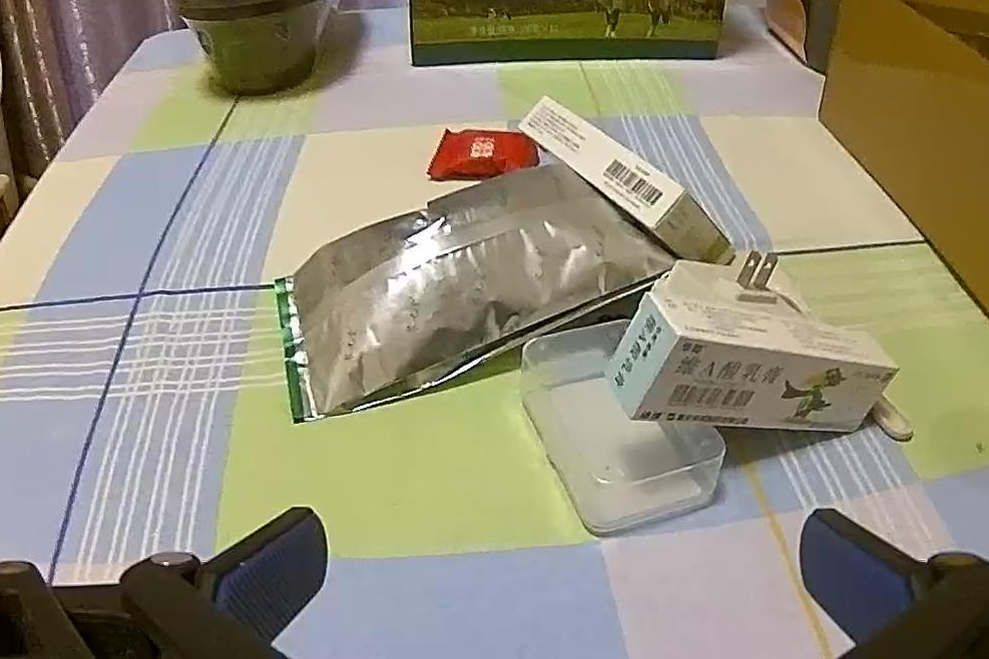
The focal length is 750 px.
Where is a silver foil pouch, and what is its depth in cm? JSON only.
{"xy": [470, 289], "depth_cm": 32.6}
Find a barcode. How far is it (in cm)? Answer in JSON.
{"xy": [622, 177], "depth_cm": 36.4}
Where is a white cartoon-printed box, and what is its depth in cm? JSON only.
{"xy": [756, 375], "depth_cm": 27.0}
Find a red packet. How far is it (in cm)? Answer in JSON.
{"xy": [482, 154], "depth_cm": 45.4}
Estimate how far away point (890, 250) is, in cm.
43.4
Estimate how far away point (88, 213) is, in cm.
41.8
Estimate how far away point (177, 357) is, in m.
0.334
